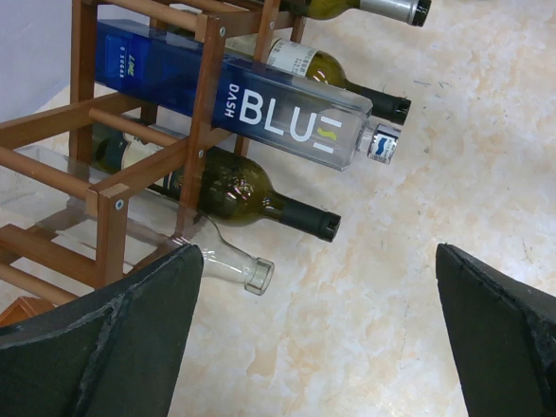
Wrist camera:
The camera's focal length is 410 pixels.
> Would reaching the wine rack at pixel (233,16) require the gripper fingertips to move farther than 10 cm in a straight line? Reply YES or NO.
YES
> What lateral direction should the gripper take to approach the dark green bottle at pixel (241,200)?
left
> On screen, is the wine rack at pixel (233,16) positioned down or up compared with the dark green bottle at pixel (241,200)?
up
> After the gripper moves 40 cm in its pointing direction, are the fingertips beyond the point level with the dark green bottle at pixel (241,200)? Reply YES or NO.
YES
